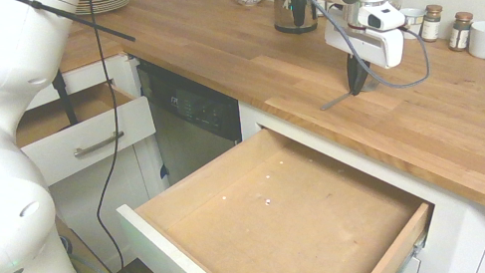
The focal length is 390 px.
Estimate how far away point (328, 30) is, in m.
0.886
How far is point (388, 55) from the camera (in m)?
0.762
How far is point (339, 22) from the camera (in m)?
0.849
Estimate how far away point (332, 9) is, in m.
0.875
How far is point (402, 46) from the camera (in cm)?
77.3
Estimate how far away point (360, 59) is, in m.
0.843
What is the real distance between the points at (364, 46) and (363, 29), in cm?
3.6
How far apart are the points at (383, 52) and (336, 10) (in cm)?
16.6
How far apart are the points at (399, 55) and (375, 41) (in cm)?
5.5
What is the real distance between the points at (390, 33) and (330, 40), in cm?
17.4
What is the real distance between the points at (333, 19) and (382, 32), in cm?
14.9
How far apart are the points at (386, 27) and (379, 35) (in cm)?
2.3
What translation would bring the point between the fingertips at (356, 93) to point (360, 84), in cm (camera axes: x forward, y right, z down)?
-2.8, 0.4, -1.8
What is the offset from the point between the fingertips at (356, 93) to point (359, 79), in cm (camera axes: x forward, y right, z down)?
-3.8, 0.1, -2.8
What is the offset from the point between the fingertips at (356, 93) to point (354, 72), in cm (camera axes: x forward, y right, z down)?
-3.2, -1.0, -4.5
